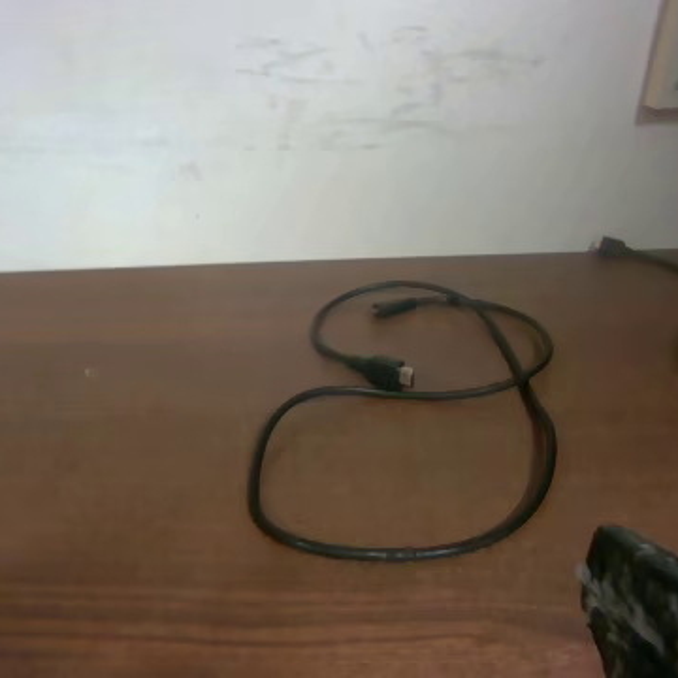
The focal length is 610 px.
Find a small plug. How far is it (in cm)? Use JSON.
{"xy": [385, 370], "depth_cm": 42.2}
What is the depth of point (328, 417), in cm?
40.3
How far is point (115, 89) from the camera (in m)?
0.546
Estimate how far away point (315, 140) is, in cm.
56.8
